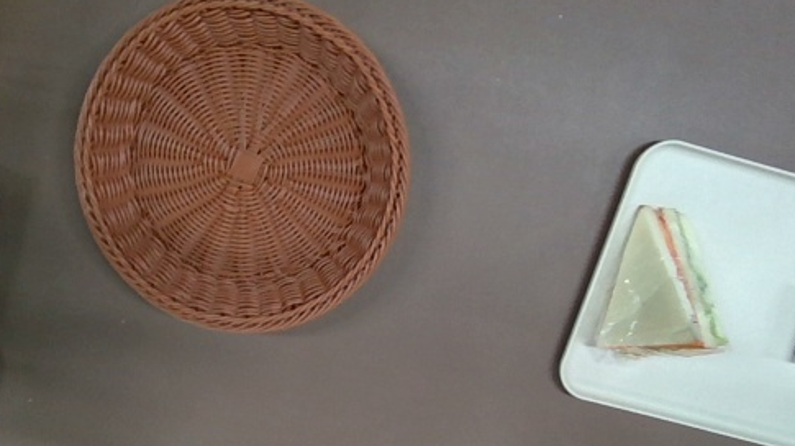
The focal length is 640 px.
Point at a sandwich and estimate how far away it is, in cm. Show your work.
Pixel: (658, 284)
Edge pixels: (661, 207), (661, 353)
Apparent span = 353 − 207 = 146 px
True span ≈ 14.0 cm
Depth = focal length × true span ÷ apparent span = 640 × 14.0 ÷ 146 = 61.4 cm
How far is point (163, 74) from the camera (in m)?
0.57
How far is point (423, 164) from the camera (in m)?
0.60
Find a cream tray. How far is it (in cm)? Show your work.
Pixel: (779, 395)
Edge pixels: (697, 427), (763, 166)
Apparent span = √((763 − 697)² + (427 − 166)²) = 269 px
True span ≈ 26.8 cm
Depth = focal length × true span ÷ apparent span = 640 × 26.8 ÷ 269 = 63.8 cm
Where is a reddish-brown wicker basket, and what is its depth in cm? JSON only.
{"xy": [241, 159], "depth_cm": 58.8}
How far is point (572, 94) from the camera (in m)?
0.58
